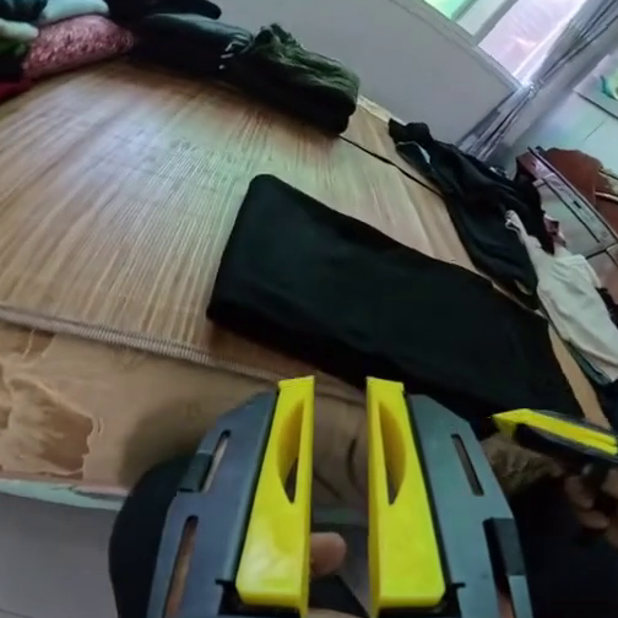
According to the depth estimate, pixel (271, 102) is 78.9cm from the camera.
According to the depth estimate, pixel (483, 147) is 242.2cm from the camera.
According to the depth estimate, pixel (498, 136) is 235.0cm from the camera.
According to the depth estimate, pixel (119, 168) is 38.9cm from the camera.
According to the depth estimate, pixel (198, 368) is 25.9cm from the camera.
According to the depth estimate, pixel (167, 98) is 60.2cm from the camera.
